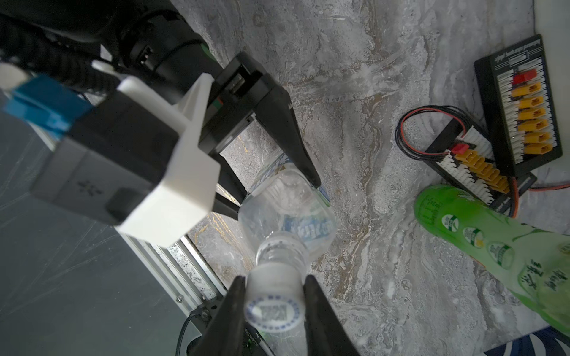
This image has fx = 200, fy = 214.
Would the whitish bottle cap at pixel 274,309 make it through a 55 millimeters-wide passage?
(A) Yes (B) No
(A)
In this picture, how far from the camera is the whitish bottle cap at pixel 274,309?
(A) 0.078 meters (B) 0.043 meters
(A)
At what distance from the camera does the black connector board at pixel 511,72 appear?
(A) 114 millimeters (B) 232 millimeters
(B)
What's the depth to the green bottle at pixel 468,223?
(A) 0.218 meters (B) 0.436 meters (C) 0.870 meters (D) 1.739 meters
(A)
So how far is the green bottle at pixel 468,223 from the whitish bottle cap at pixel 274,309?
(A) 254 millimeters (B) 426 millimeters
(A)
